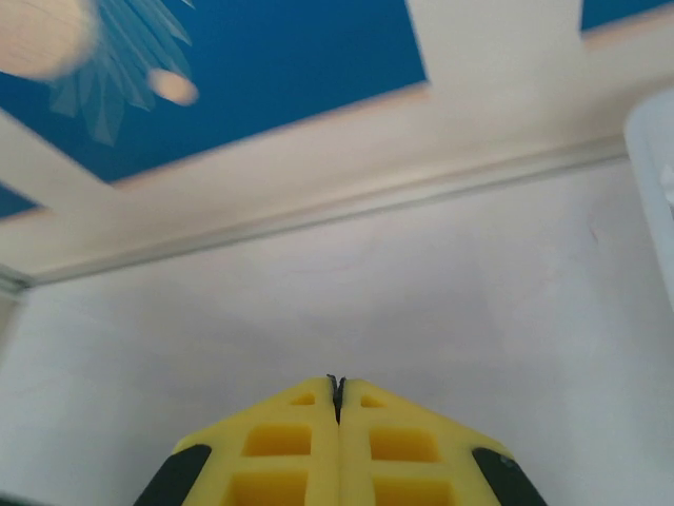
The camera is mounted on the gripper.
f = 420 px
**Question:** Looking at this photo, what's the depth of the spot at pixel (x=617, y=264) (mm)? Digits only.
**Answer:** 362

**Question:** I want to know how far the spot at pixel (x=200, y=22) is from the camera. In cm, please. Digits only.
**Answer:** 33.5

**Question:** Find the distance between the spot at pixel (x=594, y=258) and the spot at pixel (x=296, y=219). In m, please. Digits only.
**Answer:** 0.338

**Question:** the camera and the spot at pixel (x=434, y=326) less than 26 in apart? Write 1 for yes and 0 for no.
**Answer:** 1

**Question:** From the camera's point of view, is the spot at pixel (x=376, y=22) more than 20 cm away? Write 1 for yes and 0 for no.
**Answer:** 1

